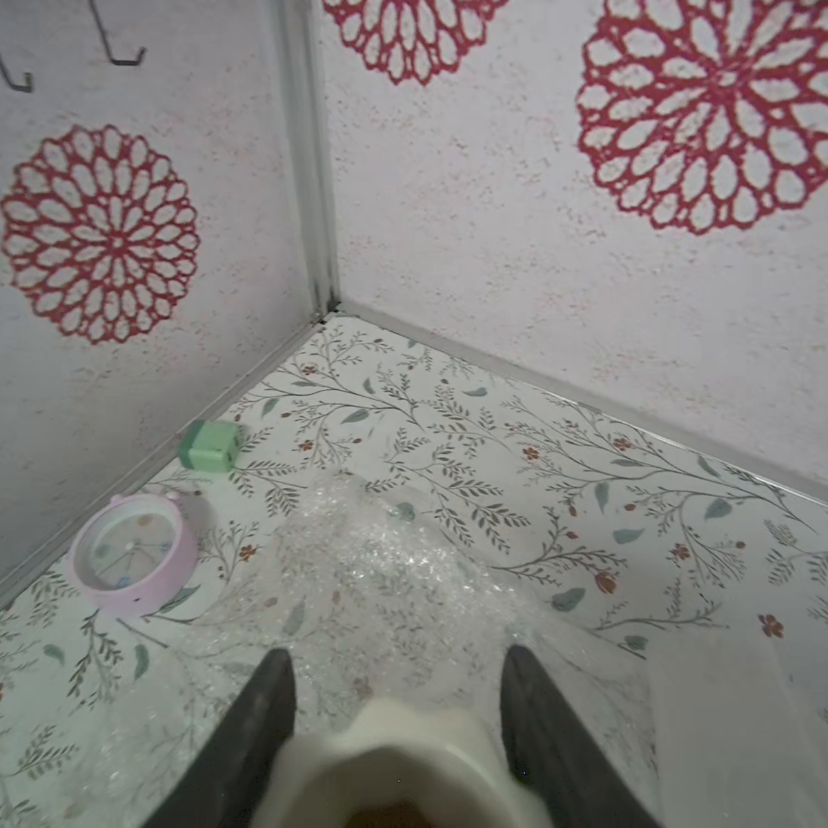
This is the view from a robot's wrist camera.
- Suppose the lens faces south horizontally: is the pink alarm clock more to the east or west of the image centre?
- East.
- Measuring x from the photo's centre, increasing to the right, is the green cube at [209, 446]'s horizontal error negative or positive?
- Negative.
- Which way should the camera turn, left or right, for the pink alarm clock to still be visible after whatever is at the centre of the current view has left the frame?
- Left.
